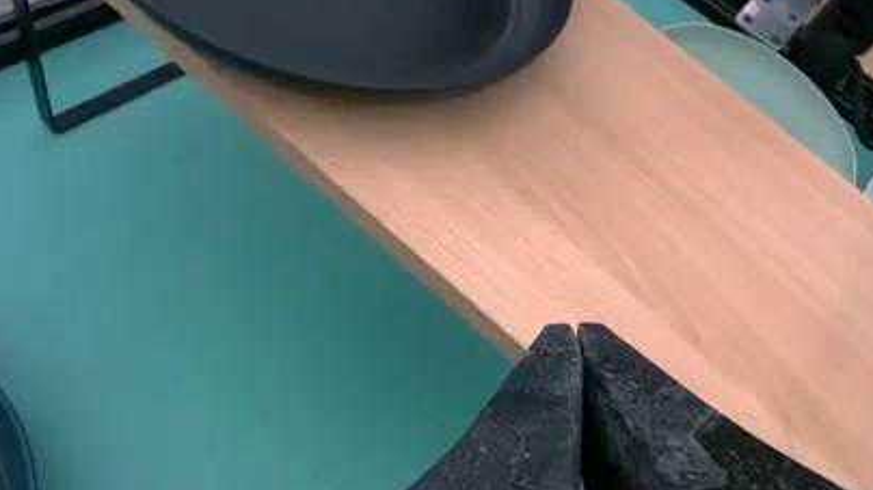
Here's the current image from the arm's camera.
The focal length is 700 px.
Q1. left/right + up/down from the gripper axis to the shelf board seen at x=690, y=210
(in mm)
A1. Right 60 mm / down 35 mm

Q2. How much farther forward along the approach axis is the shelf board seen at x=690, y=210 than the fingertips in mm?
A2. 182 mm

